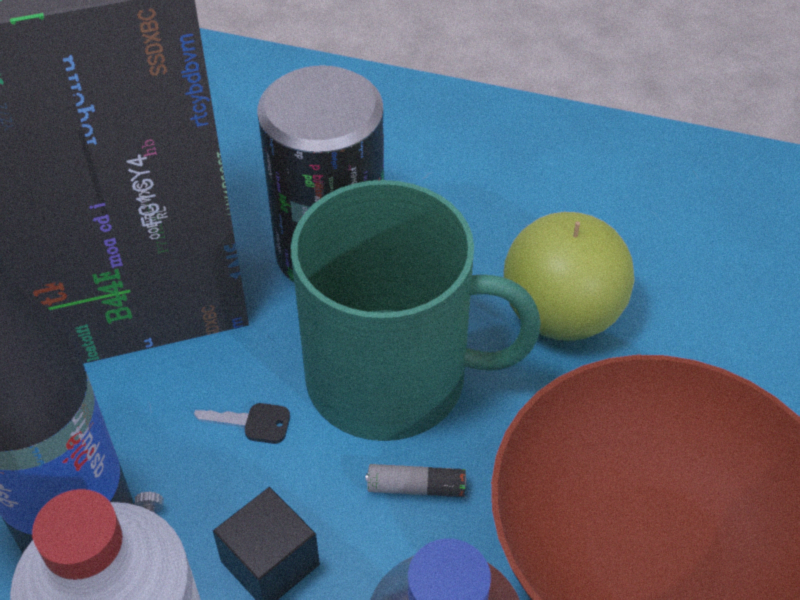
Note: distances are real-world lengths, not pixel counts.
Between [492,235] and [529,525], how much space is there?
208 mm

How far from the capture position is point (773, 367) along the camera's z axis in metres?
0.644

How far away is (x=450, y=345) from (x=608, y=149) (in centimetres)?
24.5

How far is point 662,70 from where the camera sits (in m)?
1.919

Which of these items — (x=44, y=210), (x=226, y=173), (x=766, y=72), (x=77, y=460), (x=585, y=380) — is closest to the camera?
(x=77, y=460)

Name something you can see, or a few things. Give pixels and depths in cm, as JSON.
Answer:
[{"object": "battery", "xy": [416, 480], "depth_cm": 58.3}, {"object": "mug", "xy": [384, 272], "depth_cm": 63.8}]

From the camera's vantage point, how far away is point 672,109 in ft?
6.098

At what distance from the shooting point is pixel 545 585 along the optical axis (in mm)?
541

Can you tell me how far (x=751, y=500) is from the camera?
578 mm

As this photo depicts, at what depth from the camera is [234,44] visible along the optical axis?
82.0 centimetres

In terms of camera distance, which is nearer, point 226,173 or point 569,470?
point 569,470

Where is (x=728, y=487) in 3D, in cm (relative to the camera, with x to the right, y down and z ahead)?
(16.8, 9.6, 58.6)

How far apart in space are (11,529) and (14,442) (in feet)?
0.297

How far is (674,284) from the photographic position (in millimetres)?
681

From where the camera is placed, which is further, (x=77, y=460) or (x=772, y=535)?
(x=772, y=535)

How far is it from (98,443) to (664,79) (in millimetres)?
1562

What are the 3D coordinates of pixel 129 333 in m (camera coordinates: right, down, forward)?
(-0.150, 0.019, 0.636)

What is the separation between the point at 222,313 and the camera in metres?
0.646
